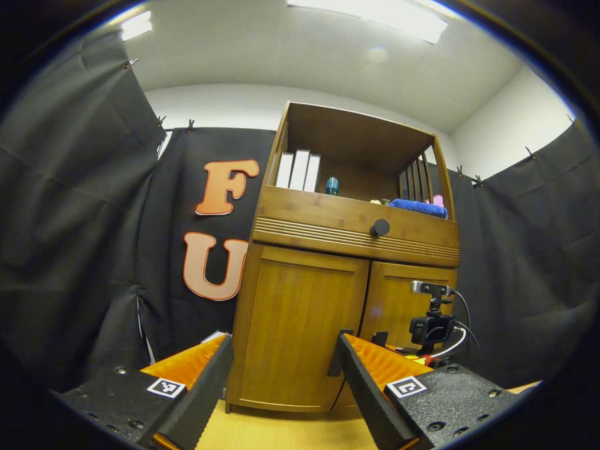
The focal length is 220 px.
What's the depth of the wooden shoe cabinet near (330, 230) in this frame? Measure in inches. 18.7 in.
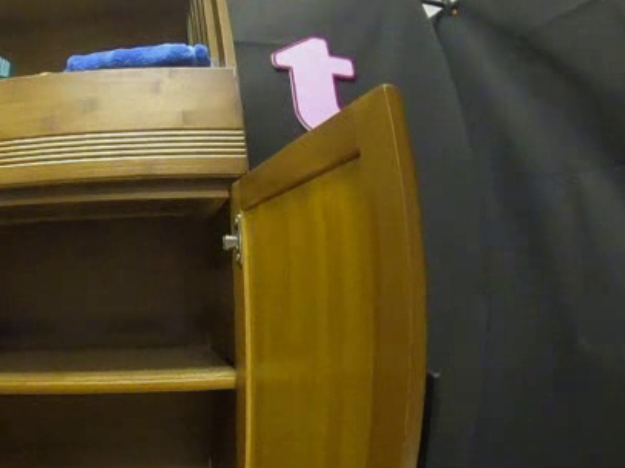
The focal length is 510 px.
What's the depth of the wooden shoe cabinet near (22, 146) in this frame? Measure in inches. 16.8 in.
